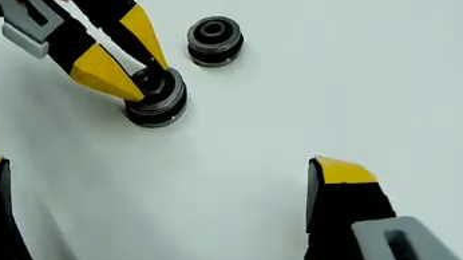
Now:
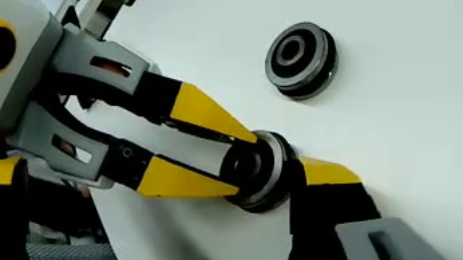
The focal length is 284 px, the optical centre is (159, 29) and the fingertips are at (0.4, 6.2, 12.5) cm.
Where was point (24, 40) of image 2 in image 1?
out of view
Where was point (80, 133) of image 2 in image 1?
[43, 1]
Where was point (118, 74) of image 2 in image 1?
out of view
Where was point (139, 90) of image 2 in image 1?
out of view
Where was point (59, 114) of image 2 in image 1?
out of view
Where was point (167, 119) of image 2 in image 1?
[110, 25]
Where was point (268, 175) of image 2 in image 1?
[164, 97]
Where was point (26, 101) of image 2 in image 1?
out of view
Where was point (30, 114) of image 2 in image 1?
out of view
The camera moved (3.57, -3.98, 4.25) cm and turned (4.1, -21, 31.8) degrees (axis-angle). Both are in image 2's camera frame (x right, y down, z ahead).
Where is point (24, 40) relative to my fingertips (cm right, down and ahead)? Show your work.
Match in image 1: out of view, so can't triangulate
Estimated depth ≈ 14.0 cm
Right of the camera ≈ -7.2 cm
Down from the camera ≈ 0.6 cm
From the fingertips = (right, down, depth) - fingertips = (-7.2, 0.6, 14.0) - (0.4, 6.2, 12.5) = (-7.6, -5.6, 1.5) cm
Is that point where the fingertips would close? no
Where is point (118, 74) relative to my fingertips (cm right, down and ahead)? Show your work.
Match in image 1: out of view, so can't triangulate
Estimated depth ≈ 15.4 cm
Right of the camera = (x - centre x) * depth / focal length = (118 - 159) * 15.4 / 284 = -2.2 cm
Down from the camera = (y - centre y) * depth / focal length = (74 - 29) * 15.4 / 284 = 2.4 cm
From the fingertips = (right, down, depth) - fingertips = (-2.2, 2.4, 15.4) - (0.4, 6.2, 12.5) = (-2.6, -3.8, 2.9) cm
Is that point where the fingertips would close? no
